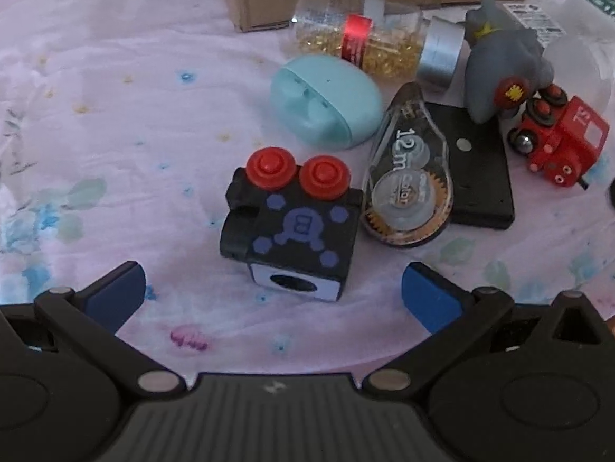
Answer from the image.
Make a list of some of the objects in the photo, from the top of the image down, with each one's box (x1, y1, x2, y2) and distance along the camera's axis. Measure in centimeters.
1. light blue oval case: [271, 54, 384, 150], 17.6 cm
2. correction tape: [363, 82, 453, 247], 15.2 cm
3. red toy train: [508, 85, 609, 189], 15.6 cm
4. black toy train: [220, 147, 363, 301], 13.4 cm

